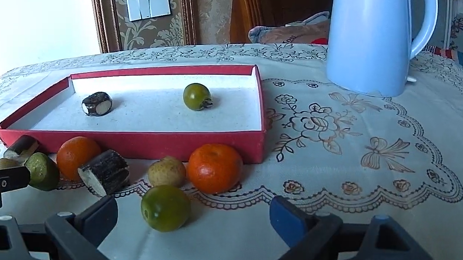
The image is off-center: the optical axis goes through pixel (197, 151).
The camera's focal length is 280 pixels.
Input: How many mm is the green citrus from the camera along each axis? The axes are x right, y down, z forward; give signed x, y, z.
Output: (-136, 35, 218)
Input: What is the 3D position of the light blue kettle relative to the camera, given as x, y, z in mm with axes x right, y down, z forward?
Output: (266, -159, 319)
